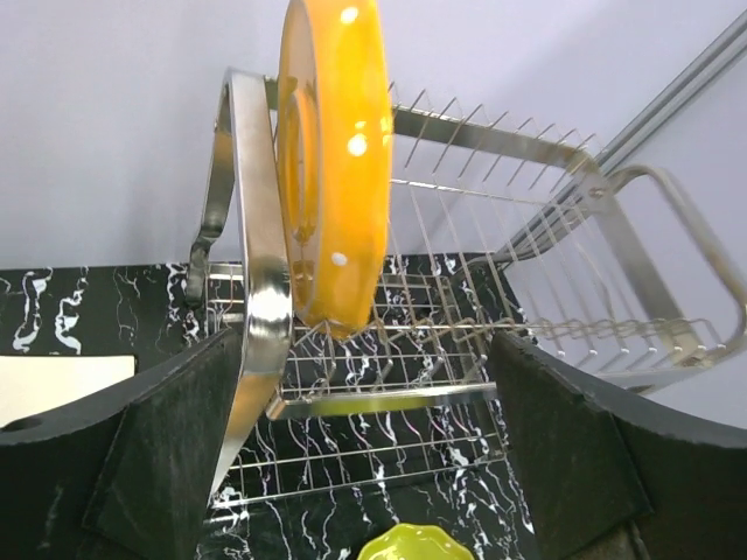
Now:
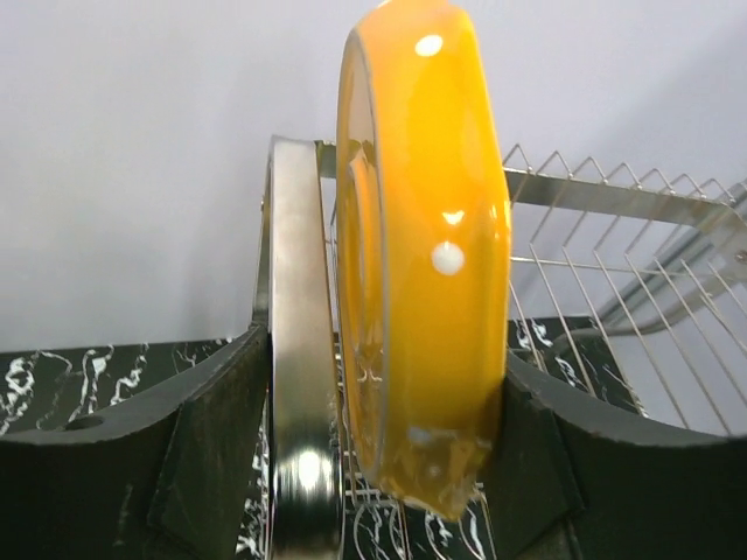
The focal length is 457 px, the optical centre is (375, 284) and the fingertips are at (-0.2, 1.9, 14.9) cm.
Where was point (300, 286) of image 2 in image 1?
[258, 177]
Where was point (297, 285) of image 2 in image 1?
[256, 176]
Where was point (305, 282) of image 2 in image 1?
[261, 175]
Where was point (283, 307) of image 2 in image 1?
[247, 189]
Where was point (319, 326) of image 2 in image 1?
[273, 203]
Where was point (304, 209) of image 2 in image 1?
[258, 125]
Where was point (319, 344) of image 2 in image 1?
[274, 214]
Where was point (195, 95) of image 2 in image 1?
[147, 30]
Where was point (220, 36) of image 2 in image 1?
out of view
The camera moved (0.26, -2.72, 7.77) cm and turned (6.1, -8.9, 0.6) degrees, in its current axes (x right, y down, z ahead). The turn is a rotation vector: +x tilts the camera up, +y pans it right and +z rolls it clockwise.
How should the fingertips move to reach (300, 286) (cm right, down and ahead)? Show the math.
In image 1: (258, 177)
Lens distortion: small
Without the rotation = (258, 177) rotated by (-6.1, 8.9, -0.6) degrees = (332, 230)
Parallax in y = 230 − 286 = -56 px
Pixels from centre = 230 − 284 = -54 px
Depth = (focal length × move down − pixels from centre × move ahead) ÷ parallax = (457 × (-2.72) − (-54) × 7.77) ÷ (-56) = (-1243.04 − (-419.58)) ÷ (-56) = -823.46 ÷ (-56) = 14.7 cm
Right of the camera = (x − centre x) × depth ÷ focal length = (300 − 375) × 14.7 ÷ 457 = -2.4 cm
Down from the camera = (y − centre y) × depth ÷ focal length = (286 − 284) × 14.7 ÷ 457 = 0.1 cm
Offset = (right, down, depth) − fingertips = (-2.4, 0.1, 14.7) − (-0.2, 1.9, 14.9) = (-2.2, -1.8, -0.2) cm
If I closed now, would that point be between the fingertips? maybe
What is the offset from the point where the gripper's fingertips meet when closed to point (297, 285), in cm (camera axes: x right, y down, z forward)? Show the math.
In image 1: (256, 176)
Lens distortion: small
Without the rotation = (256, 176) rotated by (-6.1, 8.9, -0.6) degrees = (330, 229)
Parallax in y = 229 − 285 = -56 px
Pixels from centre = 229 − 284 = -55 px
Depth = (focal length × move down − pixels from centre × move ahead) ÷ parallax = (457 × (-2.72) − (-55) × 7.77) ÷ (-56) = (-1243.04 − (-427.35)) ÷ (-56) = -815.69 ÷ (-56) = 14.6 cm
Right of the camera = (x − centre x) × depth ÷ focal length = (297 − 375) × 14.6 ÷ 457 = -2.5 cm
Down from the camera = (y − centre y) × depth ÷ focal length = (285 − 284) × 14.6 ÷ 457 = 0.0 cm
Offset = (right, down, depth) − fingertips = (-2.5, 0.0, 14.6) − (-0.2, 1.9, 14.9) = (-2.3, -1.9, -0.3) cm
If I closed now, would that point be between the fingertips? maybe
